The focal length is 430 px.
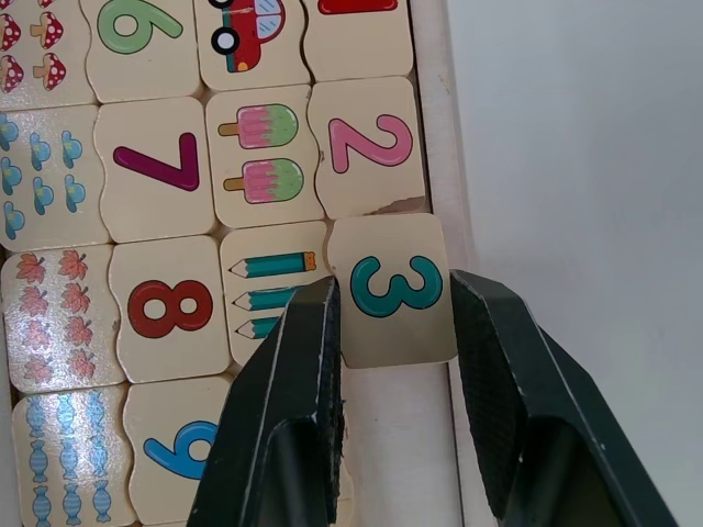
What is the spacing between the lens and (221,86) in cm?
11.0

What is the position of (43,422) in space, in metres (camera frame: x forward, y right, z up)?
(0.107, -0.078, -0.041)

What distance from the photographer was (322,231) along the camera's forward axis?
11.0 centimetres

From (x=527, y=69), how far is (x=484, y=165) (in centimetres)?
2.9

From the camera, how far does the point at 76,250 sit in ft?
0.353

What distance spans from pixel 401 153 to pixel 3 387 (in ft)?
0.387

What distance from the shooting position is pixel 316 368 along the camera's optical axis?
6.8 centimetres

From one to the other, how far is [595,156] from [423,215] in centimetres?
5.6

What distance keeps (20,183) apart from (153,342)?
5.2cm

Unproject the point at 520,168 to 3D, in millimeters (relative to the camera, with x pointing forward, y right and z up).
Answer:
(116, 45, 25)

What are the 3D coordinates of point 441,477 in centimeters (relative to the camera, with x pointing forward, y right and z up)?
(11.2, 2.3, -5.7)

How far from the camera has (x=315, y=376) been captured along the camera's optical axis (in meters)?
0.067

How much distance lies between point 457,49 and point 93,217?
105 millimetres

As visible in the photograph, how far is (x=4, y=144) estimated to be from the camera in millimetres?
108

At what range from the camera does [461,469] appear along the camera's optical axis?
11.2 cm

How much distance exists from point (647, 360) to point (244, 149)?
0.123 metres

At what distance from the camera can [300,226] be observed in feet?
0.360

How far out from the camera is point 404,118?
11.2 centimetres
